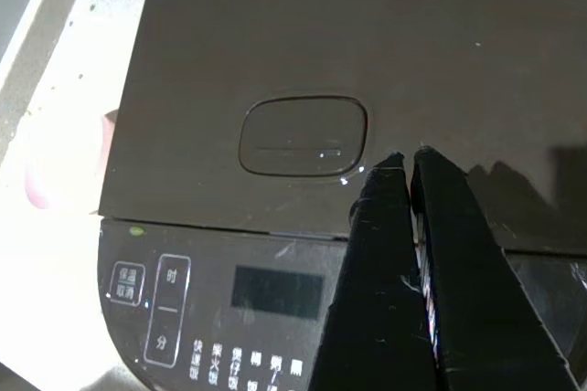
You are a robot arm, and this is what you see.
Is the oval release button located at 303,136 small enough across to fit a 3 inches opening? Yes.
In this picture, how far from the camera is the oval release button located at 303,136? 9.2 inches.
